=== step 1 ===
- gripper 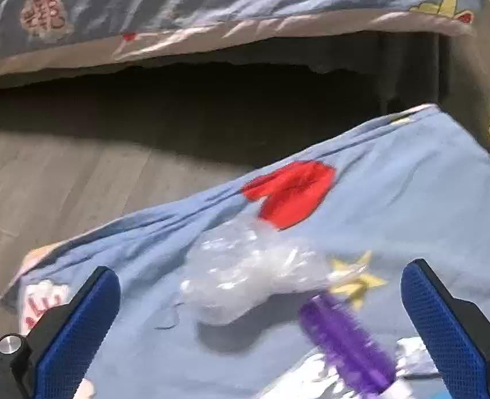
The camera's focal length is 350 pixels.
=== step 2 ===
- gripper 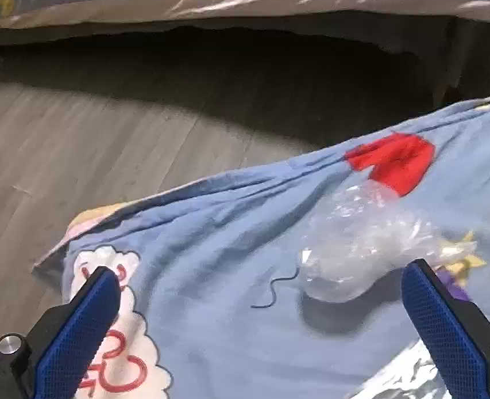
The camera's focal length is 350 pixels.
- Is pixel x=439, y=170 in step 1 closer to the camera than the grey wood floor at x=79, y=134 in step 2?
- yep
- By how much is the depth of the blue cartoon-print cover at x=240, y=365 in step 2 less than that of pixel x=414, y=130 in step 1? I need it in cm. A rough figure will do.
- 13 cm
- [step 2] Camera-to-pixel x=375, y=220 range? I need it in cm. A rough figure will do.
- 22 cm
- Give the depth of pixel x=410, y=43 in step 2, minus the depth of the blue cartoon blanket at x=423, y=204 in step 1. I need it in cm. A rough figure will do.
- 19 cm
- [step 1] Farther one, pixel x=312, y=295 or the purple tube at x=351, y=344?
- pixel x=312, y=295
